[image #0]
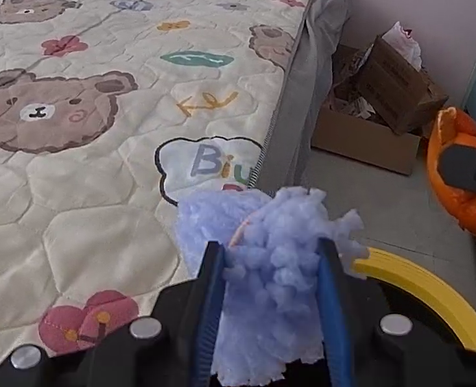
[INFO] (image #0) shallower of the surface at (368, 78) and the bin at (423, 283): The bin at (423, 283)
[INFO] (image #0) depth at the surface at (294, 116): 581 mm
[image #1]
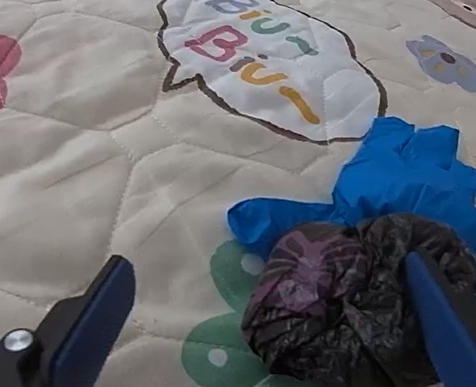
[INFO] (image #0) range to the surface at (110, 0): 810 mm
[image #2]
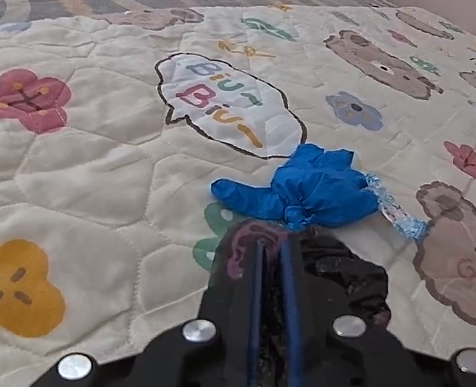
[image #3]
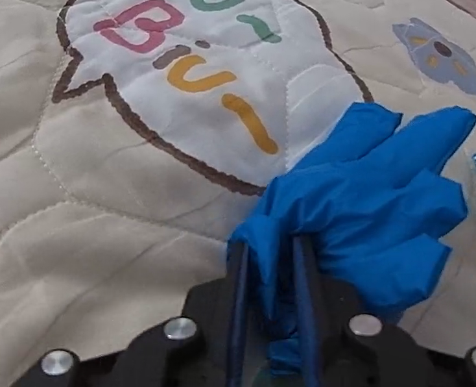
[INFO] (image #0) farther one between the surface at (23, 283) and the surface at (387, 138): The surface at (387, 138)
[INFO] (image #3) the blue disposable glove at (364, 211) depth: 113 mm
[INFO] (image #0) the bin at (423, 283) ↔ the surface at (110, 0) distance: 847 mm
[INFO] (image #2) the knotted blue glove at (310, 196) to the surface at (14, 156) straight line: 221 mm
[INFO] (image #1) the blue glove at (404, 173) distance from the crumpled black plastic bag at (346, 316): 90 mm
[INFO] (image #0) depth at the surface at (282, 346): 114 mm
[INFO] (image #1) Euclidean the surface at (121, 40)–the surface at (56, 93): 63 mm
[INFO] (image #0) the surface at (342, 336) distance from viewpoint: 80 mm
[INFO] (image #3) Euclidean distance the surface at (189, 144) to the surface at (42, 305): 76 mm
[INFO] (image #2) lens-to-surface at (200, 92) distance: 408 mm
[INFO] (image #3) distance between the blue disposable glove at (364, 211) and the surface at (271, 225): 28 mm
